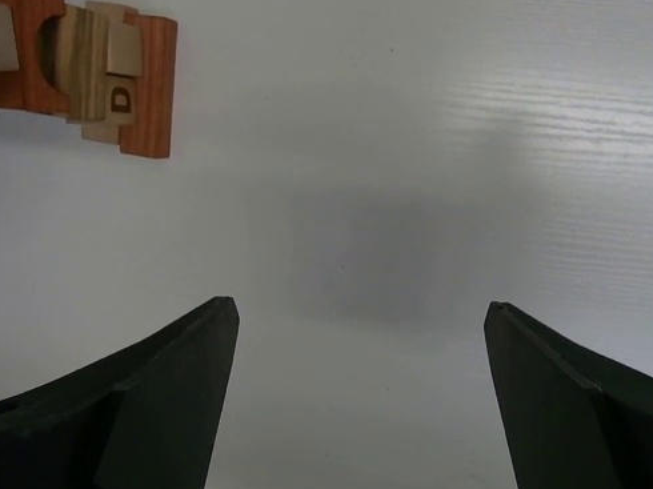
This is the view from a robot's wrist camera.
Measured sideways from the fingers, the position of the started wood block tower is 15.0 centimetres left.
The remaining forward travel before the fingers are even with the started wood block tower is 18.8 centimetres.
